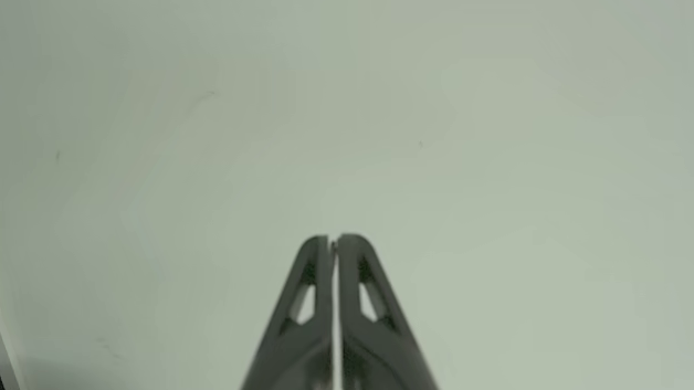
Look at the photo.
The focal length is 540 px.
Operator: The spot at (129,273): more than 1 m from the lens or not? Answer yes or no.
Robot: no
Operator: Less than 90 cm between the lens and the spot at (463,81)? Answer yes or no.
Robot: yes
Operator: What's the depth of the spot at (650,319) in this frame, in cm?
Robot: 72.5 cm
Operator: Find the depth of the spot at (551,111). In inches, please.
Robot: 23.5 in
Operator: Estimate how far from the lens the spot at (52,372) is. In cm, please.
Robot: 74.0 cm
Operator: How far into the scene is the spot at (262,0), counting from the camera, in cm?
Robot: 53.6 cm
